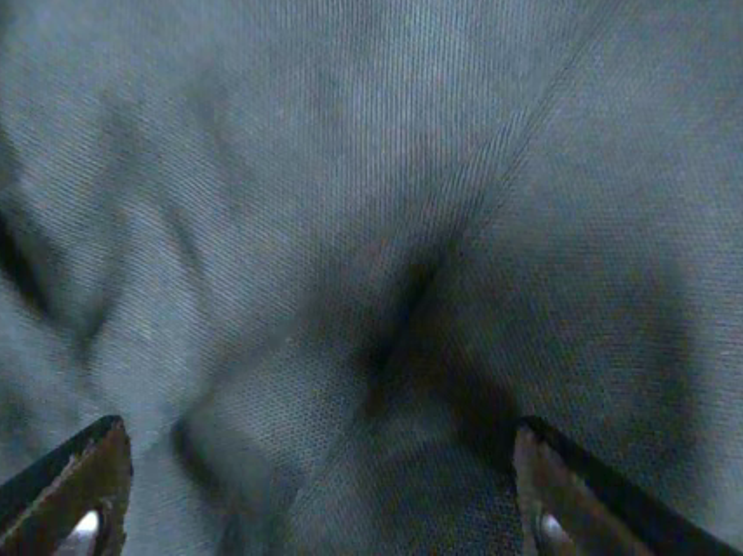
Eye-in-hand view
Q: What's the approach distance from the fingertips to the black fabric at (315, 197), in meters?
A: 0.028 m.
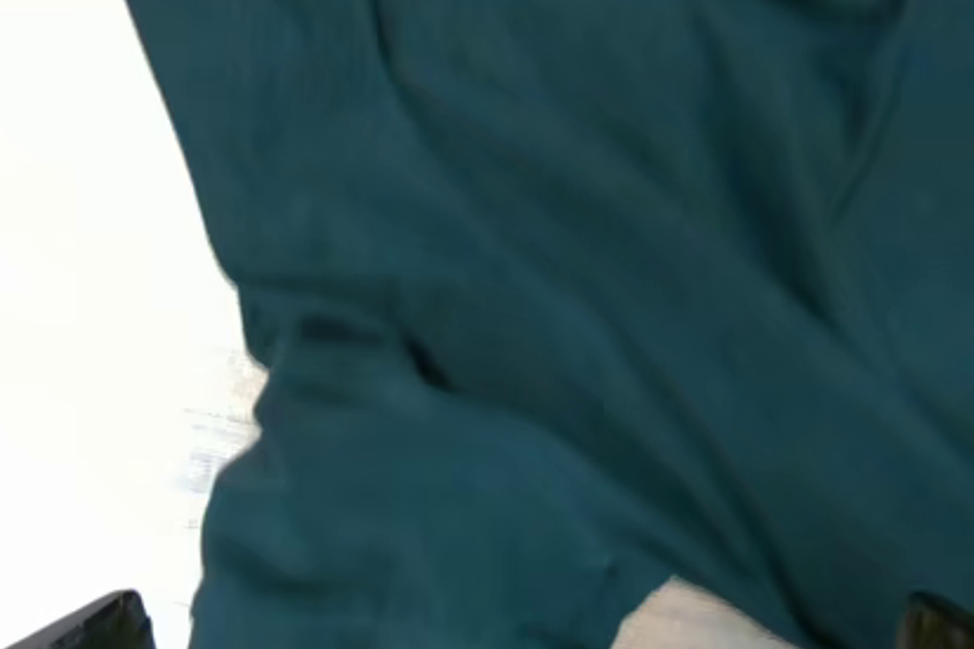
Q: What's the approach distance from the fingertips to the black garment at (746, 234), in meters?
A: 0.220 m.
